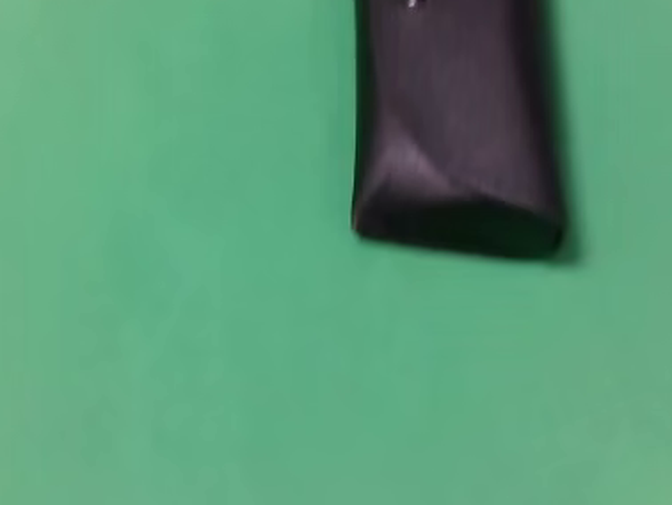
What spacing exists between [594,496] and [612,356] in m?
0.047

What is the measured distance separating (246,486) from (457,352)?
0.082 m

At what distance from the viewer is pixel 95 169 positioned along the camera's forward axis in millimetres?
366

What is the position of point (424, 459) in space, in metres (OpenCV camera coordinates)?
(0.028, 0.066, 0.348)

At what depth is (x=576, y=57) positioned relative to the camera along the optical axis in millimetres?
398

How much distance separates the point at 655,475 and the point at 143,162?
197 millimetres

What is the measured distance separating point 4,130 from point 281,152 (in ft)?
0.312

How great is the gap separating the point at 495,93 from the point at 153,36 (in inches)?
4.82

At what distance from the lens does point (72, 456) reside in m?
0.336

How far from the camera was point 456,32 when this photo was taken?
0.369 m

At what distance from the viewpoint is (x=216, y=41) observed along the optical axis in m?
0.385

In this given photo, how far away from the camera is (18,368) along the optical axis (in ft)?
1.125

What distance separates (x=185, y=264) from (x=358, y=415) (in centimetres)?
7.6

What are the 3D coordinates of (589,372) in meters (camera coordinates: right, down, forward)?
(0.084, 0.040, 0.363)

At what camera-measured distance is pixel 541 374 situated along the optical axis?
0.361 m

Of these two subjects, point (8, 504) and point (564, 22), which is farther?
point (564, 22)

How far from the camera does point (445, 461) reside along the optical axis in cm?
34.8

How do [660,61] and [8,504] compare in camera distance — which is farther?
[660,61]

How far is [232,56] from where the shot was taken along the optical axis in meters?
0.384

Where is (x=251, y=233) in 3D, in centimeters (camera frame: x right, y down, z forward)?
(-2.9, -0.6, 36.5)
